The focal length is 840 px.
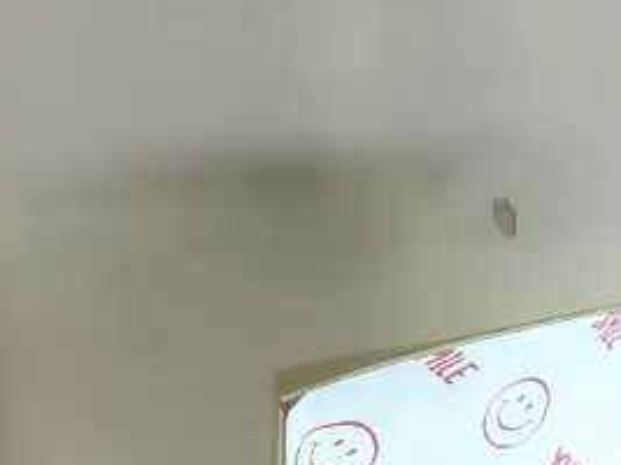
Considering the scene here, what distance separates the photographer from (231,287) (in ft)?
1.112

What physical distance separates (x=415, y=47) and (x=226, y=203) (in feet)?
0.323

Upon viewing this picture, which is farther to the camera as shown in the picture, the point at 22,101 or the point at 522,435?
the point at 22,101

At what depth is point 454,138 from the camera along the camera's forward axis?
1.126 feet

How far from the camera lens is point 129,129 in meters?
0.323

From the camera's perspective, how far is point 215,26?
0.322m

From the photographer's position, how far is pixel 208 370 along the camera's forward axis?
0.342m

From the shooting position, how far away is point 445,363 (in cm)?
15.7

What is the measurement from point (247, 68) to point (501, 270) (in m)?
0.136

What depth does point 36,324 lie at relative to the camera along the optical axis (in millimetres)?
328

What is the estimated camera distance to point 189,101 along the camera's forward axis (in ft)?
1.065

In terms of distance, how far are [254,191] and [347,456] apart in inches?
7.56

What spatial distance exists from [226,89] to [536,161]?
0.133 m

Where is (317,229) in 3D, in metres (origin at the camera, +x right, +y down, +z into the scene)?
(0.003, -0.002, 0.340)

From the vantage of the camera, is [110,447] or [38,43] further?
[110,447]

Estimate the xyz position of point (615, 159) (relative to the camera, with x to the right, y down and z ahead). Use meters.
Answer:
(0.134, -0.035, 0.356)

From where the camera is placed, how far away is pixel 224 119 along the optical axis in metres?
0.328

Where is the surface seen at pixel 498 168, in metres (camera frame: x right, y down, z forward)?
(0.079, -0.028, 0.348)

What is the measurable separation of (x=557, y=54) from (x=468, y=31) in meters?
0.041

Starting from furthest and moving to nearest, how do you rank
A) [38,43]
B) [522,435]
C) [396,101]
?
1. [396,101]
2. [38,43]
3. [522,435]

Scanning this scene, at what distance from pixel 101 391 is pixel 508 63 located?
21.7 centimetres

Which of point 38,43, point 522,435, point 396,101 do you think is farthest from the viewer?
point 396,101
